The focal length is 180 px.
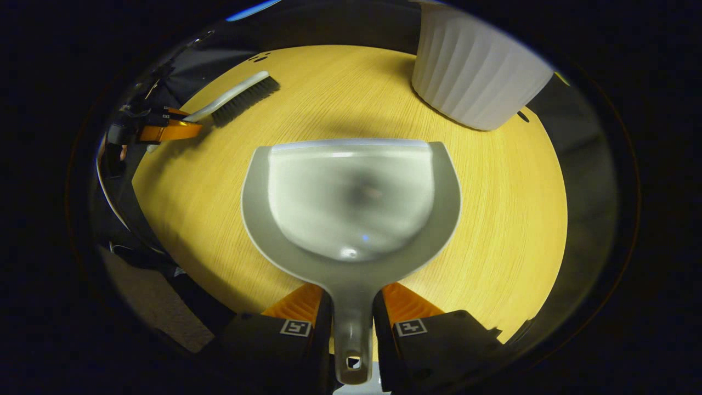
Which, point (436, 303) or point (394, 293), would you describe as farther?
point (436, 303)

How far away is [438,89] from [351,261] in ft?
0.88

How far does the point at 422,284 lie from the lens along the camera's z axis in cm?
15.0

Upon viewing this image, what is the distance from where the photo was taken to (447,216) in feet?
0.46

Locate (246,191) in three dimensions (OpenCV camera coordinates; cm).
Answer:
(-9.9, -1.1, 14.4)

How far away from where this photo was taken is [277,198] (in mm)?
168

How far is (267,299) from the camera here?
14.6cm

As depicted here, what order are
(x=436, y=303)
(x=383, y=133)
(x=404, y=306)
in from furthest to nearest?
(x=383, y=133) → (x=436, y=303) → (x=404, y=306)

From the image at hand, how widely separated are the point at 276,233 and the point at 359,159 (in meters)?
0.12

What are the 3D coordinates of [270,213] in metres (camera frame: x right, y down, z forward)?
(-0.082, 0.013, 0.162)

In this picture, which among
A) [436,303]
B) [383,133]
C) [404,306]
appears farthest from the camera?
[383,133]

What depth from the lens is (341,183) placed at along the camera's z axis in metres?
0.17

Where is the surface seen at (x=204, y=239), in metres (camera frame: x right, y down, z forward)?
(-0.192, 0.056, 0.164)

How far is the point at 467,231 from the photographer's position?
0.16 m

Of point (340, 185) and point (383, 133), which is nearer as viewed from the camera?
point (340, 185)

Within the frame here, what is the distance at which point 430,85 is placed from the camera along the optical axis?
0.591 feet

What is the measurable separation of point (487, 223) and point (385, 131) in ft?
0.60

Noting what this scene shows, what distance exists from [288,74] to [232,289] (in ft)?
1.48

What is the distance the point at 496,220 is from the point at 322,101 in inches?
12.22

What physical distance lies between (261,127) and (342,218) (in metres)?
0.20

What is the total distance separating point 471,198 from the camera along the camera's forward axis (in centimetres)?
17.5

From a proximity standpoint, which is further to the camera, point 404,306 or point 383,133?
point 383,133

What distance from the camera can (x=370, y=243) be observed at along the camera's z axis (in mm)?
156
